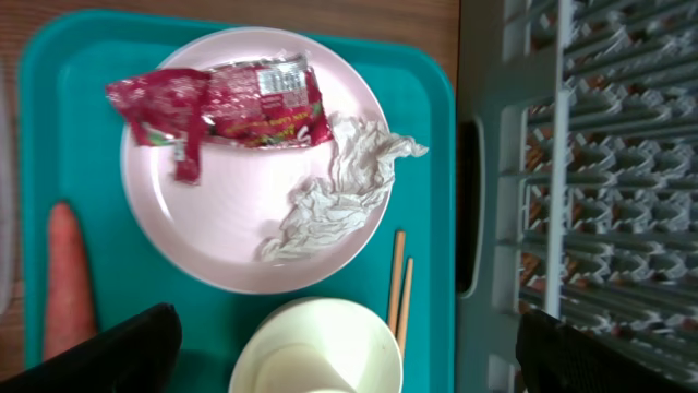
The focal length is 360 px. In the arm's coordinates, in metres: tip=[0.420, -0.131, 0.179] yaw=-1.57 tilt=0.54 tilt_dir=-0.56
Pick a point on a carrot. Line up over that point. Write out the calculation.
Carrot: pixel (71, 326)
Going straight down, the gripper lands at: (276, 240)
Gap right in the image ≈ -0.125 m
Gap up in the image ≈ -0.049 m
Image right, in the arm's axes = (cos(yaw), sin(yaw)) = (cos(-1.57), sin(-1.57)) = (0.001, -1.000)
Image up, in the arm's axes = (-sin(yaw), cos(yaw)) = (1.000, 0.001)
Move = gap right × image right + gap up × image up = -0.125 × (0.001, -1.000) + (-0.049) × (1.000, 0.001) = (-0.049, 0.125) m
New position = tip + move = (0.420, -0.131) + (-0.049, 0.125) = (0.371, -0.006) m
Distance to move = √((-0.049)² + 0.125²) = 0.134 m
Lined up to begin with (within 0.02 m)? 0.134 ≥ 0.02, so no
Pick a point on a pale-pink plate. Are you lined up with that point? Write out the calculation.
Pale-pink plate: pixel (207, 222)
Going straight down, the gripper lands at: (276, 240)
Gap right in the image ≈ -0.048 m
Gap up in the image ≈ 0.014 m
Image right, in the arm's axes = (cos(yaw), sin(yaw)) = (cos(-1.57), sin(-1.57)) = (0.001, -1.000)
Image up, in the arm's axes = (-sin(yaw), cos(yaw)) = (1.000, 0.001)
Move = gap right × image right + gap up × image up = -0.048 × (0.001, -1.000) + 0.014 × (1.000, 0.001) = (0.014, 0.048) m
New position = tip + move = (0.420, -0.131) + (0.014, 0.048) = (0.434, -0.083) m
Distance to move = √(0.014² + 0.048²) = 0.050 m
Lined up (within 0.02 m)? 0.050 ≥ 0.02, so no
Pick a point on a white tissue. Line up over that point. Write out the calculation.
White tissue: pixel (335, 202)
Going straight down, the gripper lands at: (276, 240)
Gap right in the image ≈ 0.044 m
Gap up in the image ≈ 0.029 m
Image right, in the arm's axes = (cos(yaw), sin(yaw)) = (cos(-1.57), sin(-1.57)) = (0.001, -1.000)
Image up, in the arm's axes = (-sin(yaw), cos(yaw)) = (1.000, 0.001)
Move = gap right × image right + gap up × image up = 0.044 × (0.001, -1.000) + 0.029 × (1.000, 0.001) = (0.029, -0.044) m
New position = tip + move = (0.420, -0.131) + (0.029, -0.044) = (0.449, -0.175) m
Distance to move = √(0.029² + (-0.044)²) = 0.053 m
Lined up to begin with (within 0.02 m)? 0.053 ≥ 0.02, so no
